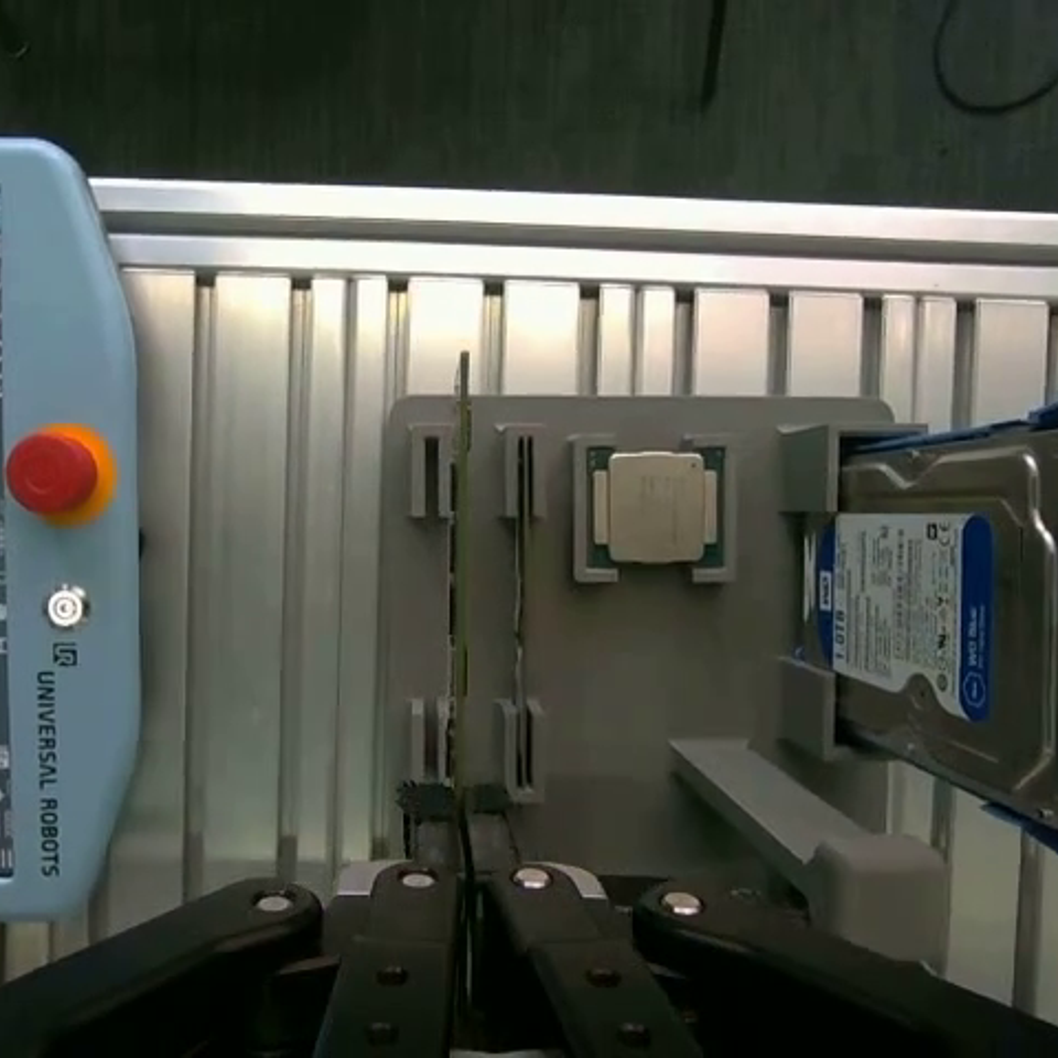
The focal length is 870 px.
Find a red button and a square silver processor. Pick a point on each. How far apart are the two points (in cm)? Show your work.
Red button: at (51, 472), depth ≈ 30.2 cm
Square silver processor: at (657, 490), depth ≈ 34.1 cm
Difference in the image plane ≈ 22.2 cm
Depth difference = 34.1 − 30.2 = 3.9 cm
Total distance = √(difference in the image plane² + depth difference²) = √(22.2² + 3.9²) = 22.5 cm
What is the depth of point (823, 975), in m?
0.085
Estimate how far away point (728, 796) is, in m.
0.298
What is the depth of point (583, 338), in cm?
36.6
